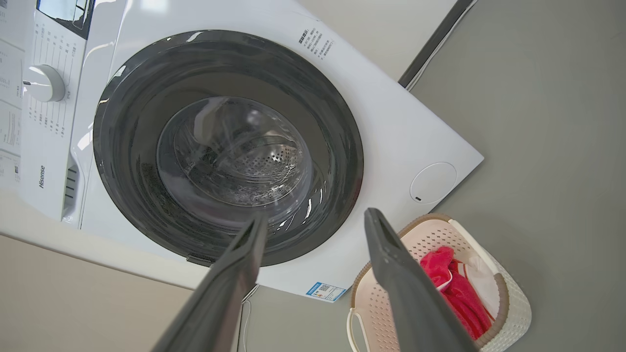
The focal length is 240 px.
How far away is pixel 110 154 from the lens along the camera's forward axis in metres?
0.441

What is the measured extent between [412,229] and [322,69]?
0.360 metres

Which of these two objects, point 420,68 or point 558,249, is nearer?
point 558,249

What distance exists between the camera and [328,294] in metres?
0.805

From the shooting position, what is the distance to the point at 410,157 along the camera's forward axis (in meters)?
0.555

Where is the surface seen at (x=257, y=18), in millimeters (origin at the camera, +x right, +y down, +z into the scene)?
(-87, -275, 377)

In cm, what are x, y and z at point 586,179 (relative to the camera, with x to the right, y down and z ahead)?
(47.1, -2.5, 39.9)

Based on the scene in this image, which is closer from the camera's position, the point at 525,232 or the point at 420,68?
the point at 525,232

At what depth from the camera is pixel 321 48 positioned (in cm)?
40.9

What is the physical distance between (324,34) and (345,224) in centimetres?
42.2

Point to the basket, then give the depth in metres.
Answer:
[518, 303], 0.340 metres

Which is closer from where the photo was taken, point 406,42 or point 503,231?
point 503,231

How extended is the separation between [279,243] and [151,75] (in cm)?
42.5

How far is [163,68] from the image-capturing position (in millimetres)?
378

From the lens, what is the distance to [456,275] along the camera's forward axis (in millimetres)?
459

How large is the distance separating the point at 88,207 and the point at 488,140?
954 millimetres

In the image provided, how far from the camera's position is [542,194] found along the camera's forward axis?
45.1 centimetres

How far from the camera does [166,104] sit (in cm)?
41.9
